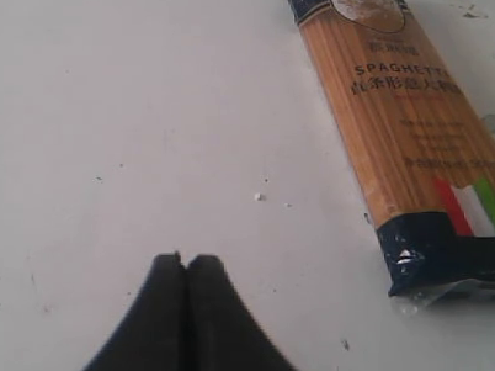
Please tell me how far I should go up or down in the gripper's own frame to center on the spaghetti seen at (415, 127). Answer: 4.9cm down
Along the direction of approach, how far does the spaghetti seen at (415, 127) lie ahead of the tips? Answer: about 23.7cm
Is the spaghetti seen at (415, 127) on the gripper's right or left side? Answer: right
